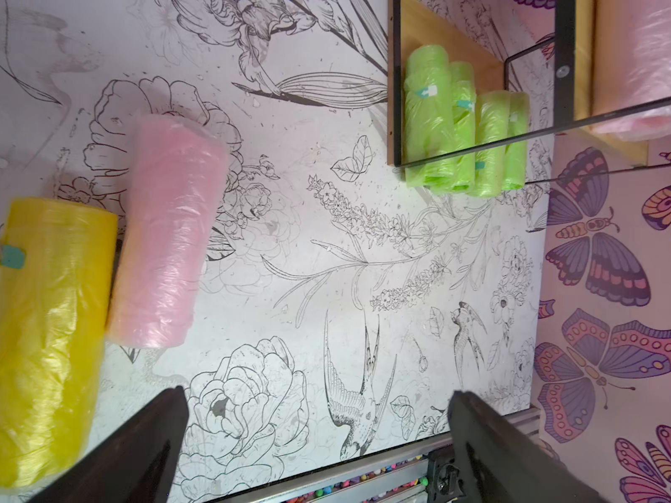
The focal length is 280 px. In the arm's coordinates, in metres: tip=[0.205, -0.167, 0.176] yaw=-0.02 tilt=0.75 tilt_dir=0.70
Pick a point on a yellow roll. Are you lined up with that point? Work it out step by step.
Yellow roll: pixel (29, 381)
Going straight down, the gripper lands at: (202, 312)
Error right in the picture ≈ -0.093 m
Error up in the picture ≈ -0.013 m
Picture right, in the arm's axes = (cos(yaw), sin(yaw)) = (cos(-0.02), sin(-0.02)) = (1.000, -0.020)
Picture up, in the arm's axes = (-sin(yaw), cos(yaw)) = (0.020, 1.000)
Move = error right · picture right + error up · picture up = -0.093 · (1.000, -0.020) + (-0.013) · (0.020, 1.000) = (-0.093, -0.011) m
Goal = tip + move = (0.205, -0.167) + (-0.093, -0.011) = (0.112, -0.178) m
Distance to move = √((-0.093)² + (-0.011)²) = 0.094 m
Lined up (within 0.02 m)? 0.094 ≥ 0.02, so no
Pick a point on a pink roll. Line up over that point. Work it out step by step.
Pink roll: pixel (178, 173)
Going straight down, the gripper lands at: (202, 312)
Error right in the picture ≈ -0.025 m
Error up in the picture ≈ 0.095 m
Picture right, in the arm's axes = (cos(yaw), sin(yaw)) = (cos(-0.02), sin(-0.02)) = (1.000, -0.020)
Picture up, in the arm's axes = (-sin(yaw), cos(yaw)) = (0.020, 1.000)
Move = error right · picture right + error up · picture up = -0.025 · (1.000, -0.020) + 0.095 · (0.020, 1.000) = (-0.023, 0.096) m
Goal = tip + move = (0.205, -0.167) + (-0.023, 0.096) = (0.182, -0.071) m
Distance to move = √((-0.023)² + 0.096²) = 0.099 m
Lined up to begin with (within 0.02 m)? 0.099 ≥ 0.02, so no
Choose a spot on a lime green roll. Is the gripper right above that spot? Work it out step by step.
Lime green roll: pixel (494, 102)
Going straight down, the gripper lands at: (202, 312)
Error right in the picture ≈ 0.367 m
Error up in the picture ≈ 0.236 m
Picture right, in the arm's axes = (cos(yaw), sin(yaw)) = (cos(-0.02), sin(-0.02)) = (1.000, -0.020)
Picture up, in the arm's axes = (-sin(yaw), cos(yaw)) = (0.020, 1.000)
Move = error right · picture right + error up · picture up = 0.367 · (1.000, -0.020) + 0.236 · (0.020, 1.000) = (0.372, 0.229) m
Goal = tip + move = (0.205, -0.167) + (0.372, 0.229) = (0.577, 0.062) m
Distance to move = √(0.372² + 0.229²) = 0.437 m
Lined up (within 0.02 m)? 0.437 ≥ 0.02, so no
